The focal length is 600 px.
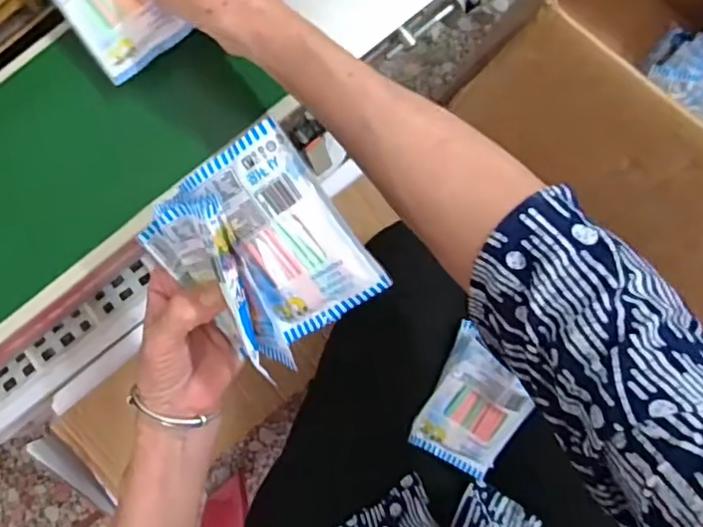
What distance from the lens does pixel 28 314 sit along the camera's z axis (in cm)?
40.0

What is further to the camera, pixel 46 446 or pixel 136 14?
pixel 46 446

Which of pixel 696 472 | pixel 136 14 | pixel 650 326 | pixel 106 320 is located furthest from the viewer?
pixel 106 320

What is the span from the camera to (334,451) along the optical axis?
17.88 inches

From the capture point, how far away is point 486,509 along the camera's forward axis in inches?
17.87

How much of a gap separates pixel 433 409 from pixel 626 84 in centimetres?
26.7

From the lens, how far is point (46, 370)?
0.526 metres

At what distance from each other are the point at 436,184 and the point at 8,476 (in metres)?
0.786

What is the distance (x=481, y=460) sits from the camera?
1.547 feet

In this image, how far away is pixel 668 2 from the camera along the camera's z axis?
0.729 meters

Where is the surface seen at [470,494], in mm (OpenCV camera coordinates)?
(83, 169, 457)

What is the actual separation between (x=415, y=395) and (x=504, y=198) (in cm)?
21.1

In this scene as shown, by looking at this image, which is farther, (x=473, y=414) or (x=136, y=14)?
(x=473, y=414)

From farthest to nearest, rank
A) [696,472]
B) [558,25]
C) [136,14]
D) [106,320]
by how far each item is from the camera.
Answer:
[106,320], [558,25], [136,14], [696,472]

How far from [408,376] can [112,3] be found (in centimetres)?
33.4

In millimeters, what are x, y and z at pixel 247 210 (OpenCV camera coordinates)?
(-53, -26, 295)

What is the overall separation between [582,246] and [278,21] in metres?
0.188

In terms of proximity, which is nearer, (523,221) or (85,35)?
(523,221)

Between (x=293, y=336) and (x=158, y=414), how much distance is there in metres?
0.111

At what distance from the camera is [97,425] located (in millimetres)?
546

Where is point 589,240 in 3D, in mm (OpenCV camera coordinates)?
(105, -10, 292)

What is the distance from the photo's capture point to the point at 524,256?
0.299 metres

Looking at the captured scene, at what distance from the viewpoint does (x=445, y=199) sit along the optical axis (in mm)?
307
